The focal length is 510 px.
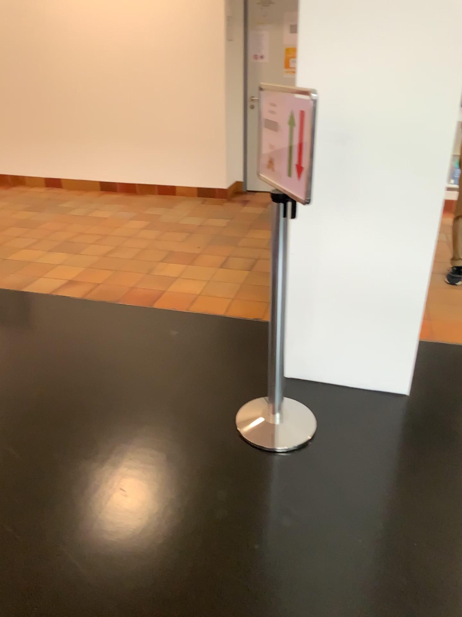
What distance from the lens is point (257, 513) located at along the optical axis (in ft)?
5.96

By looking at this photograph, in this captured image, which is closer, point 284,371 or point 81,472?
point 81,472

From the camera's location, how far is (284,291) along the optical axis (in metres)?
1.97

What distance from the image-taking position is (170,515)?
5.94 feet

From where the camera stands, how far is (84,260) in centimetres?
405

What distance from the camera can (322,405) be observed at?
2365 millimetres

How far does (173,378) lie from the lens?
8.48 ft

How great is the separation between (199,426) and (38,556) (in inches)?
32.1

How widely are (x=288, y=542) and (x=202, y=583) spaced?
0.32m

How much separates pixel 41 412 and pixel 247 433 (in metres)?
0.96

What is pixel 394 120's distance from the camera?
1.94 m

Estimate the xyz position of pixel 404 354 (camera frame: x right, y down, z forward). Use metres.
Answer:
(0.80, 0.24, 2.35)

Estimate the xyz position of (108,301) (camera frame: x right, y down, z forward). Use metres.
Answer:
(-0.81, 0.00, 3.39)

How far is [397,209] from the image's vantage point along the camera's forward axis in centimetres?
208

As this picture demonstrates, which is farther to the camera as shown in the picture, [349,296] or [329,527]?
[349,296]

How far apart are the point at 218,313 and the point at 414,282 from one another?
1.35 metres

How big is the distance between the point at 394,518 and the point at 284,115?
56.6 inches

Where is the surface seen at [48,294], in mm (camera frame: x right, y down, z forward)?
(-1246, -53, 3490)

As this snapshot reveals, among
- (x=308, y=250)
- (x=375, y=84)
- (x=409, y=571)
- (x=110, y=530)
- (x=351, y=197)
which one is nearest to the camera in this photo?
(x=409, y=571)

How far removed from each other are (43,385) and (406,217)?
6.12 ft

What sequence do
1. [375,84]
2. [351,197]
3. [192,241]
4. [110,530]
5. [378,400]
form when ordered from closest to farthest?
[110,530]
[375,84]
[351,197]
[378,400]
[192,241]

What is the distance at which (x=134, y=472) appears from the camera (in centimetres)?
200
